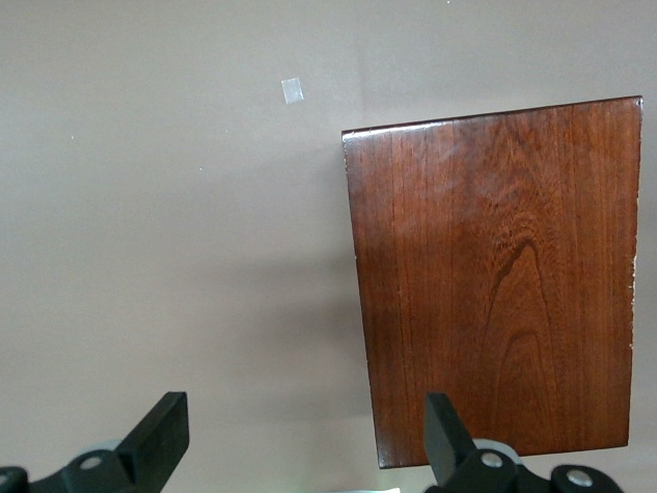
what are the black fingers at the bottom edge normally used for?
gripping and picking things up

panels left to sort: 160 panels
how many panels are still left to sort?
there are 160 panels left to sort.

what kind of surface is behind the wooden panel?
a plain, smooth greyish-beige surface

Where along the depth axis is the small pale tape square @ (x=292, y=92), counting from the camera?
~0.540 m

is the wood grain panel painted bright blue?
no, it's reddish brown

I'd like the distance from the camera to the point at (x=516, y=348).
~0.383 m

